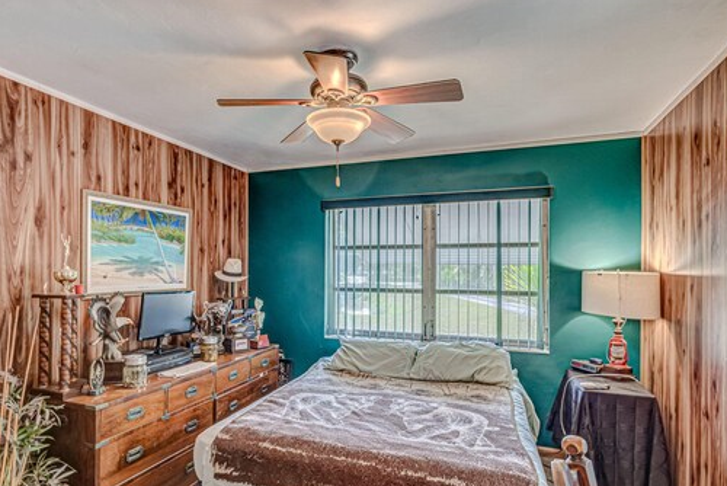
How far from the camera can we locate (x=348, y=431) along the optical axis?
2.25m

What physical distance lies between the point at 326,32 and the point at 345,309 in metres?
2.90

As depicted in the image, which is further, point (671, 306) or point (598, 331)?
point (598, 331)

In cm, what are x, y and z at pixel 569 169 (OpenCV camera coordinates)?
(171, -61, 377)

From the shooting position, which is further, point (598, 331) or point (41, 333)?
point (598, 331)

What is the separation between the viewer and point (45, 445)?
1985 millimetres

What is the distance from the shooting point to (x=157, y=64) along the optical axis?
2184 mm

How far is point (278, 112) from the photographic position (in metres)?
2.89

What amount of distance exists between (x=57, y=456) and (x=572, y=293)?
150 inches

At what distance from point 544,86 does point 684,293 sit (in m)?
1.56

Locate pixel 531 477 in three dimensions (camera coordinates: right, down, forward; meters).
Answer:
(0.71, 1.01, 1.88)

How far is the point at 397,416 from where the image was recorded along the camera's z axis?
2.51 meters

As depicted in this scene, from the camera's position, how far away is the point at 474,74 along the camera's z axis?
246 centimetres

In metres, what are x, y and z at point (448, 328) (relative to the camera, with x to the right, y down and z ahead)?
(0.77, 0.79, 4.00)

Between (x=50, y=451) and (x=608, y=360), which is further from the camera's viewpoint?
(x=608, y=360)

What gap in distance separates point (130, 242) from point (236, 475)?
1.90 metres

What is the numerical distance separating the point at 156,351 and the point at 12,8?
2191 millimetres

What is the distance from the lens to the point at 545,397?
3.71 m

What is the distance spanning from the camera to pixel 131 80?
2.37m

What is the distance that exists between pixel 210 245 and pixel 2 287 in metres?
1.90

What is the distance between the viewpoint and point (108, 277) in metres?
2.86

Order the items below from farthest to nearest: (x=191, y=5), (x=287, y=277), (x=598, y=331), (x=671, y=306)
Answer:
1. (x=287, y=277)
2. (x=598, y=331)
3. (x=671, y=306)
4. (x=191, y=5)

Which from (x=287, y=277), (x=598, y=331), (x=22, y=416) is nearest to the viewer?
(x=22, y=416)
